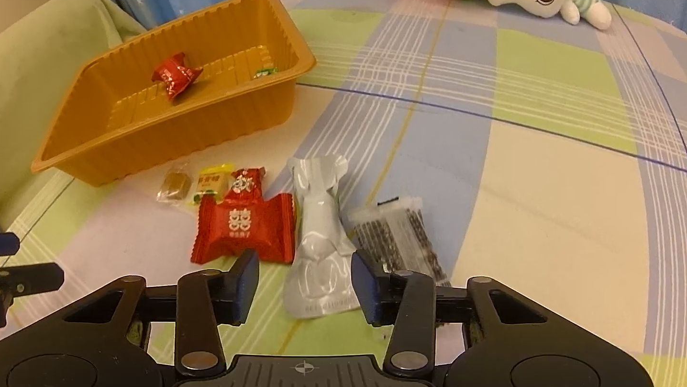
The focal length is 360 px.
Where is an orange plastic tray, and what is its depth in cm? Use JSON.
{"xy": [152, 147], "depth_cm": 29.4}
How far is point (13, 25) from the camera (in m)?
0.841
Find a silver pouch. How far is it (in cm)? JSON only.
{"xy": [319, 247], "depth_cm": 20.7}
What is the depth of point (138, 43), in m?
0.392
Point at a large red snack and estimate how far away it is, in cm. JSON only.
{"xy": [176, 73], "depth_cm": 37.5}
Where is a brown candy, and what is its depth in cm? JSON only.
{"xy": [174, 186], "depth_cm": 28.2}
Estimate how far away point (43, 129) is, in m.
0.957
